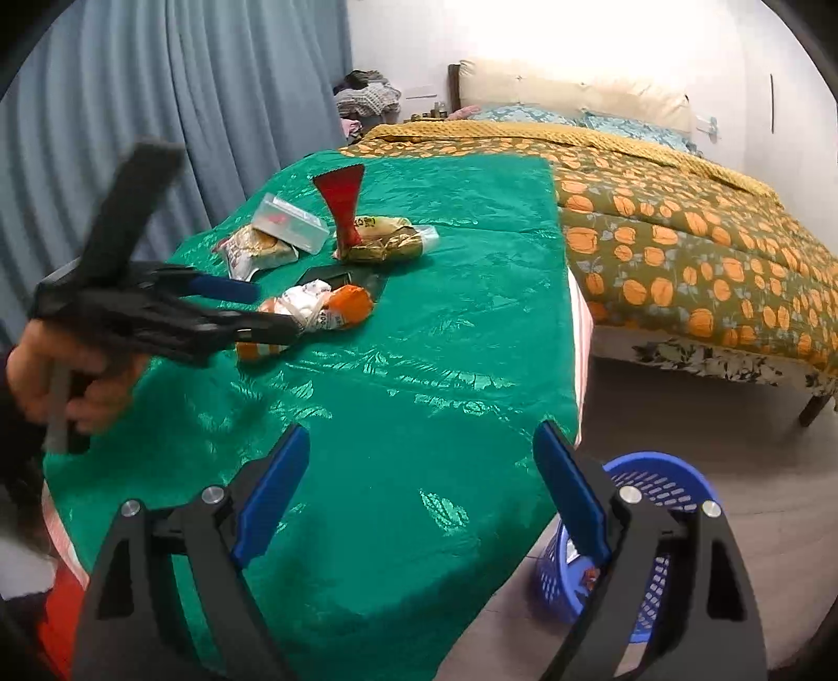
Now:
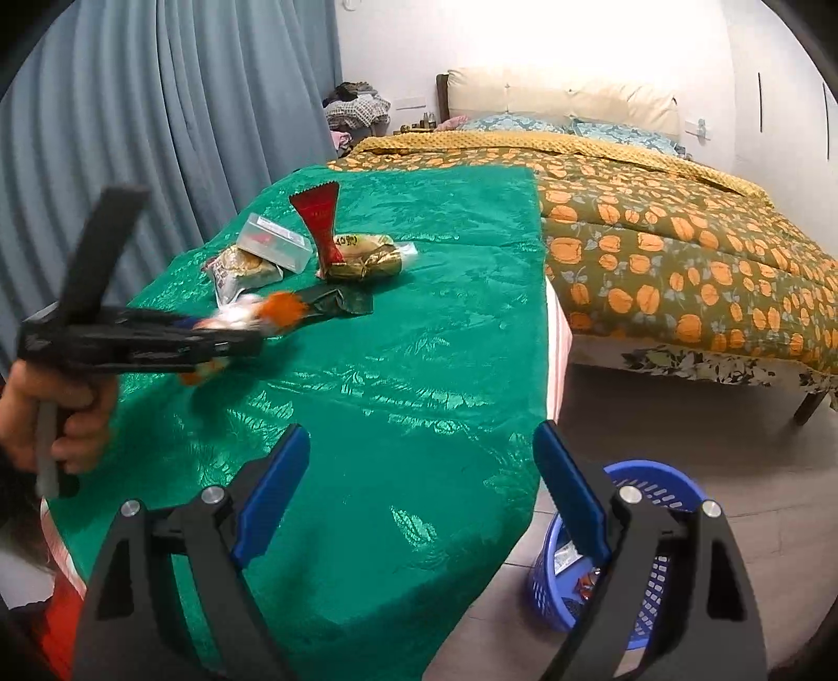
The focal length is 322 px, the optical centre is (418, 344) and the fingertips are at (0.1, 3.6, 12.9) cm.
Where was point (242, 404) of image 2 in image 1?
[259, 384]
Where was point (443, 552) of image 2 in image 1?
[474, 537]
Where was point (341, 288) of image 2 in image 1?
[357, 270]
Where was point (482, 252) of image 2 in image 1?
[501, 237]
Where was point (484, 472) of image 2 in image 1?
[514, 453]
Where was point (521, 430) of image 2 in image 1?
[553, 412]
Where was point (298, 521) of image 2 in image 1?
[316, 506]
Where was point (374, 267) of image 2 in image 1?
[395, 251]
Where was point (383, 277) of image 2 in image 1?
[403, 260]
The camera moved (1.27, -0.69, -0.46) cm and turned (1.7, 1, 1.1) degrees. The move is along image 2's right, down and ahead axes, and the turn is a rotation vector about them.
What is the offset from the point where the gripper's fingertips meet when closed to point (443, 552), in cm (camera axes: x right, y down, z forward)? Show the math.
In image 1: (474, 537)
Lens distortion: too large to triangulate
Depth by eye ~ 12.4 cm
Right of the camera ~ 1.1 cm
Down from the camera ~ 9.5 cm
From the fingertips = (right, down, depth) - fingertips = (1.1, 9.5, 12.4) - (0.1, 3.6, 12.9) = (1.0, 5.9, -0.5) cm
Between the fingers? no
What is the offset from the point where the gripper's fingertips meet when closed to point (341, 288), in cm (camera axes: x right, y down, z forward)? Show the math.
In image 1: (357, 270)
Lens distortion: too large to triangulate
Depth by eye ~ 28.6 cm
Right of the camera ~ -7.1 cm
Down from the camera ~ -5.1 cm
From the fingertips = (right, down, depth) - fingertips = (-7.1, -5.1, 28.6) - (0.1, 3.6, 12.9) = (-7.2, -8.7, 15.7) cm
Between the fingers? no
